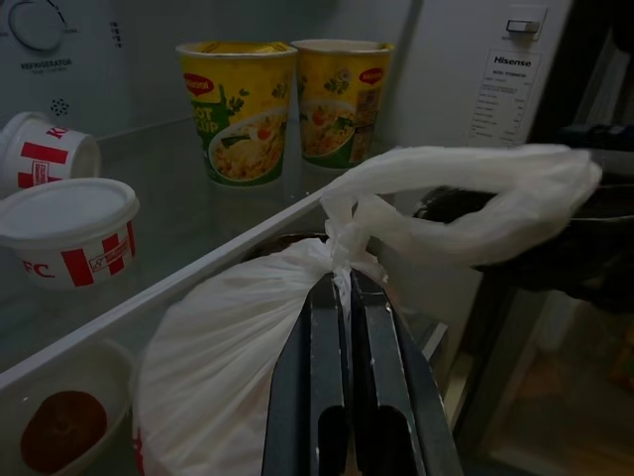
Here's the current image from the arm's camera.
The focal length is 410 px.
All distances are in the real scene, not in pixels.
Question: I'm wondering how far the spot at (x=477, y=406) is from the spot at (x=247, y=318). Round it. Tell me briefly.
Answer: Straight line: 55 centimeters.

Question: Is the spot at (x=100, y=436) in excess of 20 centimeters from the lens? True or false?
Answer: true

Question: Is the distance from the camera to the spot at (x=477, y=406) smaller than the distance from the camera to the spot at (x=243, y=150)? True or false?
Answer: false

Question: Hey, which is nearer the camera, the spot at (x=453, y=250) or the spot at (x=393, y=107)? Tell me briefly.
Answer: The spot at (x=453, y=250).

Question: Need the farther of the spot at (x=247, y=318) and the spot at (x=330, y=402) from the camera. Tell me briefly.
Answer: It's the spot at (x=247, y=318).

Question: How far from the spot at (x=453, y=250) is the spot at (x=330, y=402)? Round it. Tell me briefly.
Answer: About 5 centimeters, straight-line.

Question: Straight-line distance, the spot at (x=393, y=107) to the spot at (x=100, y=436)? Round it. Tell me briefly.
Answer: I'd say 43 centimeters.

